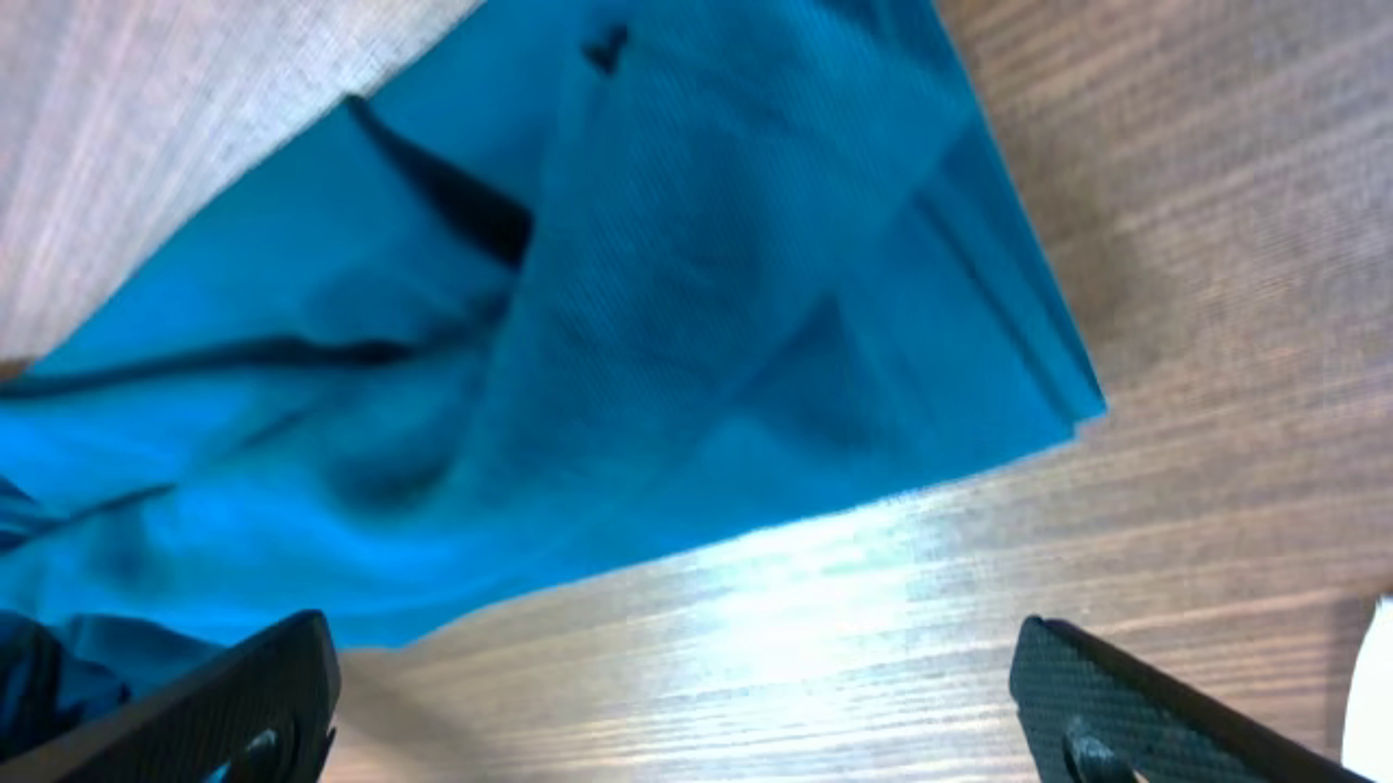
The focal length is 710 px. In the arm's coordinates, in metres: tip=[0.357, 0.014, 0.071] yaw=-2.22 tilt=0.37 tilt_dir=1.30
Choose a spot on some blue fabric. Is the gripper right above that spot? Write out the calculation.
Blue fabric: at (379, 427)
Where the gripper would land: (801, 392)
Error right in the picture ≈ -0.115 m
Error up in the picture ≈ -0.033 m
Picture right, in the arm's axes = (cos(yaw), sin(yaw)) = (cos(-2.22), sin(-2.22)) = (-0.605, -0.797)
Picture up, in the arm's axes = (-sin(yaw), cos(yaw)) = (0.797, -0.605)
Move = error right × picture right + error up × picture up = -0.115 × (-0.605, -0.797) + (-0.033) × (0.797, -0.605) = (0.043, 0.112) m
Goal = tip + move = (0.357, 0.014) + (0.043, 0.112) = (0.400, 0.126) m
Length of the move = √(0.043² + 0.112²) = 0.120 m
Lined up (within 0.02 m)? 0.120 ≥ 0.02, so no
